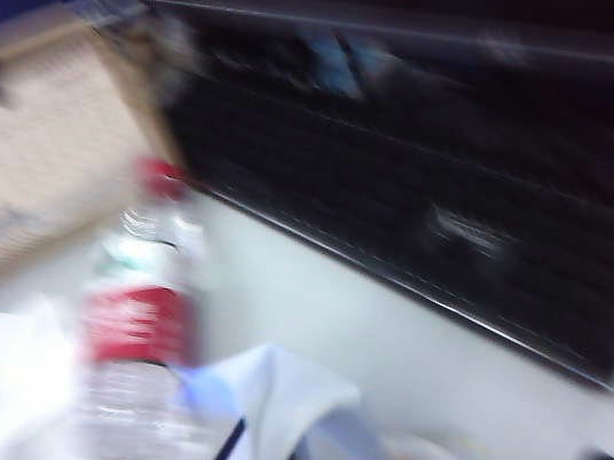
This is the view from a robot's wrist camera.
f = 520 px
### From where this photo was taken, how far away is the point at (x=267, y=320) (millimetres)? Number only.
375

### From where this photo was taken, how far away is the point at (x=55, y=66) (millimetres)? Number only.
382

### From where this photo was taken, how far away is the point at (x=603, y=104) (millimetres)? Number only.
380

### From where this photo was taken, how far away is the point at (x=552, y=224) (millimetres)? Number only.
336

### From where this photo was taken, how far away is the point at (x=337, y=139) (millimetres)? Number only.
420

### From where this photo was taken, how far away is the point at (x=253, y=227) (millimetres)? Number only.
431

### Depth reading at the point at (x=273, y=85) (millimetres)? Number only.
482

### Calculate the distance from the point at (x=603, y=104) to the point at (x=267, y=320). (in millimetres) Number only.
291

